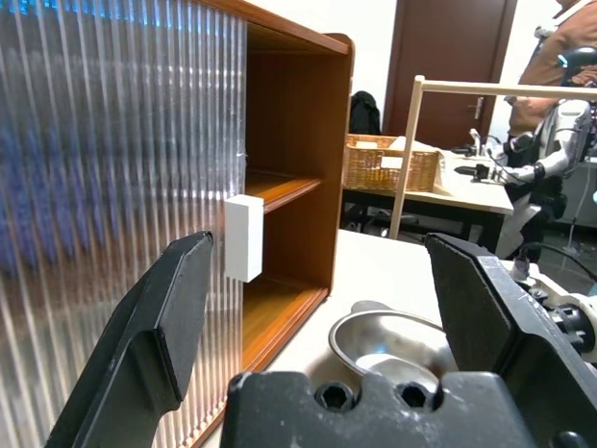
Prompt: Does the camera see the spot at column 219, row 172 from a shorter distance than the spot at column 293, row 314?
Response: Yep.

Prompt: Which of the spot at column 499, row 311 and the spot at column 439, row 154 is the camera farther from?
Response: spot at column 439, row 154

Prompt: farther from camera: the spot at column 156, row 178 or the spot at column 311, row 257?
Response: spot at column 311, row 257

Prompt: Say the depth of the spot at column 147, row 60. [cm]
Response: 17.8

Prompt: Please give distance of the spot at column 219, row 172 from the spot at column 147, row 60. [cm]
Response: 8.0

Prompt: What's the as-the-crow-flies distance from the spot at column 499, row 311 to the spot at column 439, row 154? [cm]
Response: 114.3

